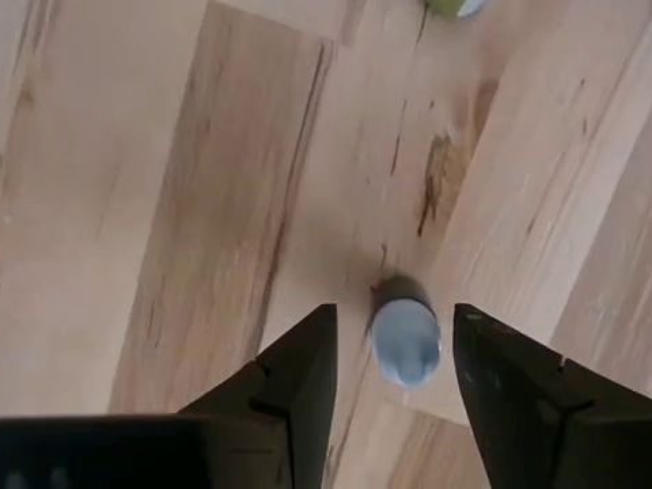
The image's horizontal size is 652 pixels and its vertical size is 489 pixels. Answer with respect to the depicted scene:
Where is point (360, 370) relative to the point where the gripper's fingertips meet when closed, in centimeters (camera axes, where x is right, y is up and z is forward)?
(-0.6, -2.2, 3.5)

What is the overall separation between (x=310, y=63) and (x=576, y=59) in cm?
7.7

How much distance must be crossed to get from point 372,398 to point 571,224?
84 mm

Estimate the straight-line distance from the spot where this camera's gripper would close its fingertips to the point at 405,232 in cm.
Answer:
3.5

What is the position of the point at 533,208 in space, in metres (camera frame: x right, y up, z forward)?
(0.063, 0.011, 0.129)

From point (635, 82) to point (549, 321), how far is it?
75 millimetres

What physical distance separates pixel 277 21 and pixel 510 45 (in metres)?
0.067

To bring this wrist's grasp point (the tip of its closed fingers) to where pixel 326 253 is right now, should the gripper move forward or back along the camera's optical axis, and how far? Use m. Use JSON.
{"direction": "forward", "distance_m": 0.030}

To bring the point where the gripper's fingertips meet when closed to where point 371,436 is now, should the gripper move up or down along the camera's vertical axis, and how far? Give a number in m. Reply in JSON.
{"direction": "down", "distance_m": 0.046}

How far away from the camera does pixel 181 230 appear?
14.1cm

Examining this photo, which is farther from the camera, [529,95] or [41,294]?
[41,294]

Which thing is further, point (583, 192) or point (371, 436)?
point (371, 436)

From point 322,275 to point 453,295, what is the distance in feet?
0.136

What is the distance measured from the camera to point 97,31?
5.24 inches

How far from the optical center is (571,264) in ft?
0.429

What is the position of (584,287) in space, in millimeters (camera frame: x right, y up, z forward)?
(81, -13, 131)

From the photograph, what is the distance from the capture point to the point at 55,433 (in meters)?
0.036

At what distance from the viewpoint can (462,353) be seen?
0.094 meters

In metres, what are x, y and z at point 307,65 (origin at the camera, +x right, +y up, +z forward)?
(-0.005, 0.052, 0.129)

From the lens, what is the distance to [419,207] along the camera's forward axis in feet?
0.435

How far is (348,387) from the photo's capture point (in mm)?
145

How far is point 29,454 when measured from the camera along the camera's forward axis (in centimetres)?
3.7

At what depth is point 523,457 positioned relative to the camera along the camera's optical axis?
0.067 metres

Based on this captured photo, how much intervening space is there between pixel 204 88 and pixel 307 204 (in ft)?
0.150
